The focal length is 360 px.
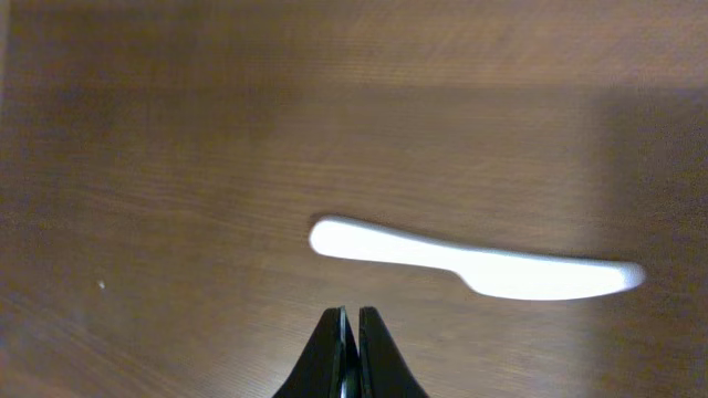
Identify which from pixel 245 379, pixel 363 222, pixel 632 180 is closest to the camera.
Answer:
pixel 632 180

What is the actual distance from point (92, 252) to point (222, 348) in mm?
163

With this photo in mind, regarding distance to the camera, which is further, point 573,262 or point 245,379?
point 245,379

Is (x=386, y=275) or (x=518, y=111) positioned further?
(x=386, y=275)

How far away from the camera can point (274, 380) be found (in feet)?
0.824

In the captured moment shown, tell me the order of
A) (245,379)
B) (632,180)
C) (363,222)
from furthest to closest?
1. (245,379)
2. (363,222)
3. (632,180)

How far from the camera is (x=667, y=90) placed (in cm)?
17.8

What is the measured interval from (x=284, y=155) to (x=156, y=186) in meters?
0.124

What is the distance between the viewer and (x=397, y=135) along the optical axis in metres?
0.226

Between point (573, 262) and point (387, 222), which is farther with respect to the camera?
point (387, 222)

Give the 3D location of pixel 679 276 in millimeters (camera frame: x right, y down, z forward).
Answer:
(159, 38, 174)

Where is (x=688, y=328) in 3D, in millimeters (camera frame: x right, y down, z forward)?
(161, 62, 172)

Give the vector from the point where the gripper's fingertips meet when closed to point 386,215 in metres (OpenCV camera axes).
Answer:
(0.021, -0.024, 0.132)

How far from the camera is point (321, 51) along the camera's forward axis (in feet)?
0.807

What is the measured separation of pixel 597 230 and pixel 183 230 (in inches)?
11.11

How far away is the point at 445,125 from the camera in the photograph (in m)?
0.216

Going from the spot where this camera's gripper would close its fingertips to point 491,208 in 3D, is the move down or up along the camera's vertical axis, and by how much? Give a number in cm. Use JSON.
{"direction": "up", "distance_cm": 2.9}

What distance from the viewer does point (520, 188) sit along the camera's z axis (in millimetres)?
200

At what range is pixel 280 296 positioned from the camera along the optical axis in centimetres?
25.1

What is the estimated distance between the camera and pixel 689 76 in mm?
175

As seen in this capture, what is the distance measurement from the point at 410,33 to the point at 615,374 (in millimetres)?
221

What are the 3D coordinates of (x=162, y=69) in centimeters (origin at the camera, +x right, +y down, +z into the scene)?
(-16.1, -10.9, 29.8)

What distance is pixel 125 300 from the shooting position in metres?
0.306

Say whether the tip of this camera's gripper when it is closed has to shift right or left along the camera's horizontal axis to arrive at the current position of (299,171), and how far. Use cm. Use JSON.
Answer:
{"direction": "left", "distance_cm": 3.8}

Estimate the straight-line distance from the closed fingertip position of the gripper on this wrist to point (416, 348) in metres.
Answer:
0.140

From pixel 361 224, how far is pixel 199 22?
0.690ft

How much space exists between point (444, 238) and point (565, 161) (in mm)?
78
